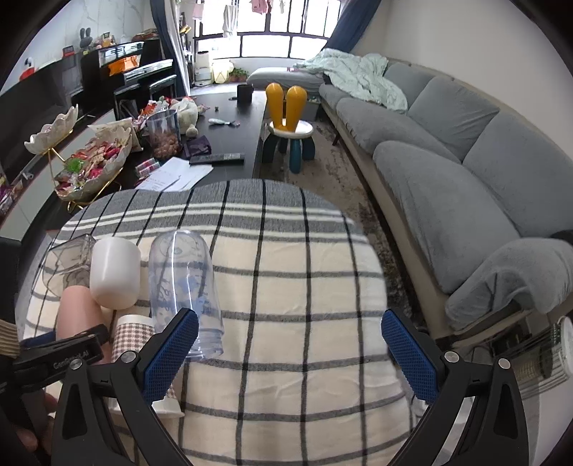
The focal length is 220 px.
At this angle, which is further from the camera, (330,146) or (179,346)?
(330,146)

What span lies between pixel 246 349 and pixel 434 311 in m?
0.585

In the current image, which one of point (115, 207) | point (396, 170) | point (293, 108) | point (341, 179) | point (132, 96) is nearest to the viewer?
point (115, 207)

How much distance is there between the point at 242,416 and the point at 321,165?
1.402 metres

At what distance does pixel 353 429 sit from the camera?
155mm

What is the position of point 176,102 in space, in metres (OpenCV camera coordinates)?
(-0.488, -0.619, 0.705)

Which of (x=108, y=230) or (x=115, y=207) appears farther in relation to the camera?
(x=115, y=207)

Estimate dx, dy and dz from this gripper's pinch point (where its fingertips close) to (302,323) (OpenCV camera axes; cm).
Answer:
(1.2, 4.6, 9.7)

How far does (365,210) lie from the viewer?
43.62 inches

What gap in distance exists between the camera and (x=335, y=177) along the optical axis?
1276 millimetres

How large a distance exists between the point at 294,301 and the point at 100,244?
0.783ft

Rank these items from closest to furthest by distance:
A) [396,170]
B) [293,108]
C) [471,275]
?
[471,275]
[396,170]
[293,108]

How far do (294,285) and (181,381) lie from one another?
0.167 metres

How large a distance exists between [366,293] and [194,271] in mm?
194

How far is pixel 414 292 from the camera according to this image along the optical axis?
2.670 feet

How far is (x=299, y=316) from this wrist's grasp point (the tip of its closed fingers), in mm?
110

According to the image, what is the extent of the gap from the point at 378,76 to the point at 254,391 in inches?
94.27

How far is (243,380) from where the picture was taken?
7.24 inches

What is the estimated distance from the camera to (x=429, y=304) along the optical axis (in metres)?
0.563

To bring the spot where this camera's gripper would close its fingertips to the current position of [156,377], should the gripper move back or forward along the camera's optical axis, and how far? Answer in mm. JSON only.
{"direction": "back", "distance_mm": 67}

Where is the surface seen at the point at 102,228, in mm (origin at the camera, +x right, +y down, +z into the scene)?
(-318, -31, 275)

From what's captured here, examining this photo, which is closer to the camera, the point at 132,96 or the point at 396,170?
the point at 396,170

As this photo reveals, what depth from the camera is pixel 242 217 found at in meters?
0.312

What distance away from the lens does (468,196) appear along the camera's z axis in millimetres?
590

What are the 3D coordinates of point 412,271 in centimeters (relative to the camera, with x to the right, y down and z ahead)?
(41.7, 8.4, 67.0)

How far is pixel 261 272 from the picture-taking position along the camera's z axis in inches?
10.26

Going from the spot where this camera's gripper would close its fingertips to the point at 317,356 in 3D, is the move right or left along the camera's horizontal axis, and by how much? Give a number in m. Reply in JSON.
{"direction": "right", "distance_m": 0.027}
